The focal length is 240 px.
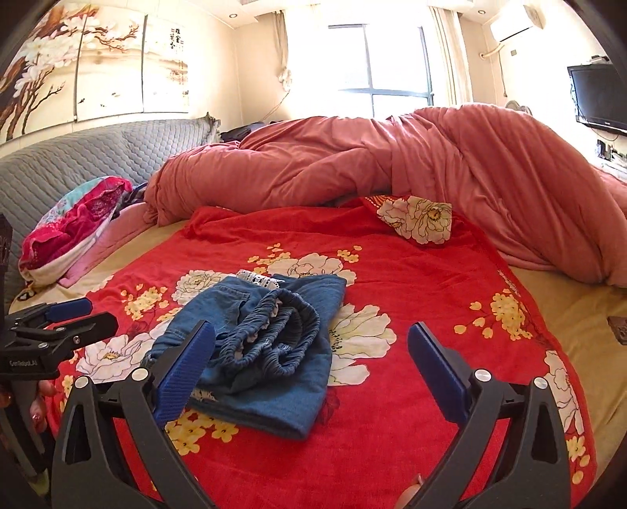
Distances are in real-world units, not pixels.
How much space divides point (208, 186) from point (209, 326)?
66.9 cm

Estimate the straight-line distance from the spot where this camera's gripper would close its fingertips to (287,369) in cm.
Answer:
8.8

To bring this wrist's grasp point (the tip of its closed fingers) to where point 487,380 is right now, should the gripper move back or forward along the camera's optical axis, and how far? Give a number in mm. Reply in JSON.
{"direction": "back", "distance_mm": 72}

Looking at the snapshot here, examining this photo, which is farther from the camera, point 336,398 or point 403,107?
point 403,107

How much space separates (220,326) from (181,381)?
18.3 cm

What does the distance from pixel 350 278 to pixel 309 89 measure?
9.541 feet

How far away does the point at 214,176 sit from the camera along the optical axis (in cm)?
65.0

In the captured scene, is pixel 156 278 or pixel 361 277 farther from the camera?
pixel 156 278

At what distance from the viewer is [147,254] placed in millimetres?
521

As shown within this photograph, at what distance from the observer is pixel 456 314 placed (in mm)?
264

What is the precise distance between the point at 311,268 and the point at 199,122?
6.481 ft

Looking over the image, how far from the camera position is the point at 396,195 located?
20.15 inches

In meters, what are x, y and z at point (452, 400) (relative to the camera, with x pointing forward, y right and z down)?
(0.063, 0.049, 0.050)

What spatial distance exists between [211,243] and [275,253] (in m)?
0.203

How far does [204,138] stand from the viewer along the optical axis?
5.551ft

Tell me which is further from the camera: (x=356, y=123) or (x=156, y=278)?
(x=356, y=123)

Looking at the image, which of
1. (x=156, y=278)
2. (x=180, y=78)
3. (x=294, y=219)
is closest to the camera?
(x=156, y=278)

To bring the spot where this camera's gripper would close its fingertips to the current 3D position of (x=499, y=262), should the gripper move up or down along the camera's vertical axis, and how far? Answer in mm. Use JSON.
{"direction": "up", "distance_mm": 30}

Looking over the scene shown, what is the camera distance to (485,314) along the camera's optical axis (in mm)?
244

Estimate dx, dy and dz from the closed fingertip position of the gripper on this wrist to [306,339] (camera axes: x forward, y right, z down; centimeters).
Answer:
(9.5, -0.5, 4.2)

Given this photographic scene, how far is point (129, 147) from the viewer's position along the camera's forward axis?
995mm

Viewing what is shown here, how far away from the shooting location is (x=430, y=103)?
2587 mm

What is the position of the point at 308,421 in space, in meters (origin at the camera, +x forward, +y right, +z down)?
(0.155, -0.002, 0.126)

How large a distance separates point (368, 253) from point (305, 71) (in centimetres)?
293.2

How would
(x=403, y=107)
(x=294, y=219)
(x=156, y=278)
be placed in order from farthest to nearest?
(x=403, y=107) → (x=294, y=219) → (x=156, y=278)

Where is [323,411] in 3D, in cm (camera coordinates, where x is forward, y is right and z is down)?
(17.7, 1.0, 13.2)

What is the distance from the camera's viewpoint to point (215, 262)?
48.1 centimetres
